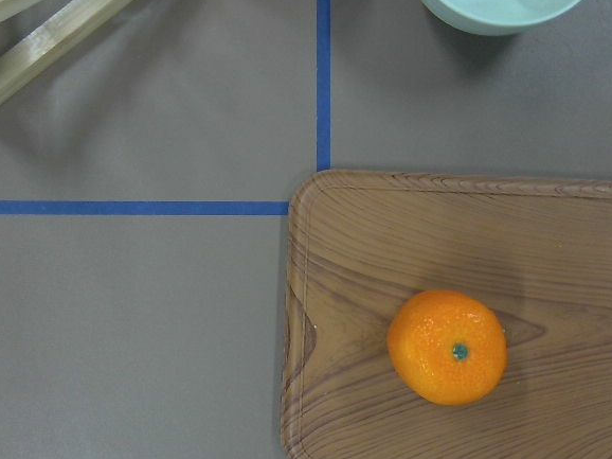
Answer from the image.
Q: I'd like the distance from the camera to pixel [556, 76].
A) 14.4 inches
B) 28.5 inches
C) 56.5 inches
D) 112.1 inches
A: A) 14.4 inches
Q: Depth of pixel [209, 84] minus depth of the orange seen at [447, 346]?
A) 1.1 inches
B) 5.4 inches
C) 2.5 inches
D) 11.9 inches
A: C) 2.5 inches
Q: What distance separates pixel [567, 129] from the camera?
A) 14.3 inches
B) 23.1 inches
A: A) 14.3 inches
Q: Estimate the distance between the camera and pixel [161, 413].
A) 9.7 inches
B) 7.0 inches
C) 13.7 inches
A: C) 13.7 inches
Q: Find the depth of pixel [555, 46].
A) 20.6 inches
B) 14.4 inches
A: B) 14.4 inches
Q: Depth to pixel [441, 131], please.
A) 14.2 inches
B) 8.8 inches
A: A) 14.2 inches
